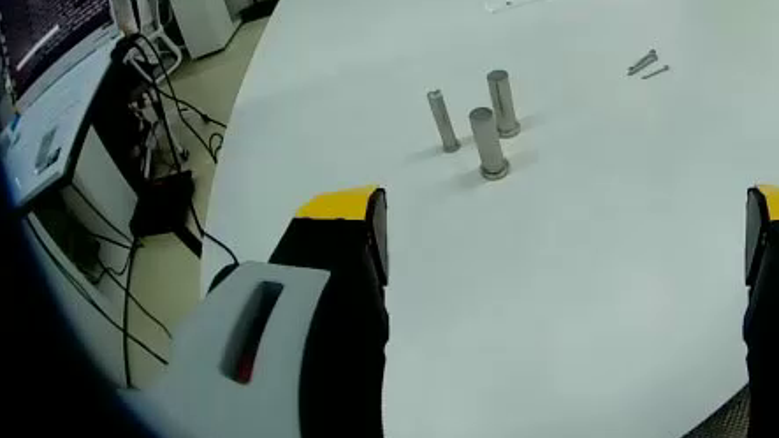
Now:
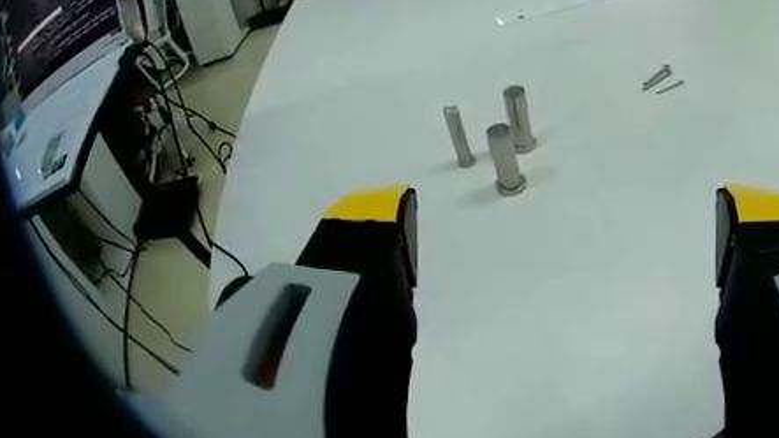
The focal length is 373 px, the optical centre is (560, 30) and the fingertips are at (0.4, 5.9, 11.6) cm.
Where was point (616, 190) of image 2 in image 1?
[600, 175]
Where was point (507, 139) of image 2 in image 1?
[490, 123]
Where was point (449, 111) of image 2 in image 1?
[433, 96]
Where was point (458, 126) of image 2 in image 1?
[443, 110]
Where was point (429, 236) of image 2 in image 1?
[408, 227]
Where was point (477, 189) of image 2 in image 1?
[461, 173]
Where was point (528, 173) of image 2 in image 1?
[512, 157]
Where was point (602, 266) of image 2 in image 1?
[585, 250]
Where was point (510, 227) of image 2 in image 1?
[495, 213]
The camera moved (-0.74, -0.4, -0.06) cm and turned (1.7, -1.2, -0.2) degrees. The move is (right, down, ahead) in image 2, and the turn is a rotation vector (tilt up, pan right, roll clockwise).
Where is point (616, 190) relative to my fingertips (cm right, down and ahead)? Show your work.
Same point in image 1: (600, 175)
Lens distortion: small
Without the rotation = (600, 175) rotated by (-1.7, 1.2, 0.2) degrees = (608, 188)
Disparity in x = 608 − 616 = -8 px, too small to triangulate
Estimated depth ≈ 29.0 cm
Right of the camera ≈ 4.7 cm
Down from the camera ≈ 13.5 cm
Offset = (right, down, depth) − fingertips = (4.7, 13.5, 29.0) − (0.4, 5.9, 11.6) = (4.3, 7.6, 17.4) cm
Between the fingers? no
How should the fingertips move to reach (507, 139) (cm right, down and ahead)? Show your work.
Same point in image 1: (490, 123)
Lens distortion: small
Without the rotation = (490, 123) rotated by (-1.7, 1.2, 0.2) degrees = (497, 134)
Disparity in x = 497 − 507 = -10 px
Pixels from centre = 497 − 560 = -63 px
Depth = (focal length × move right − pixels from centre × move ahead) / disparity = (373 × (-0.74) − (-63) × (-0.06)) / (-10) = (-276.02 − 3.78) / (-10) = -279.8 / (-10) = 28.0 cm
Right of the camera ≈ -4.1 cm
Down from the camera ≈ 8.6 cm
Offset = (right, down, depth) − fingertips = (-4.1, 8.6, 28.0) − (0.4, 5.9, 11.6) = (-4.5, 2.7, 16.4) cm
Between the fingers? no
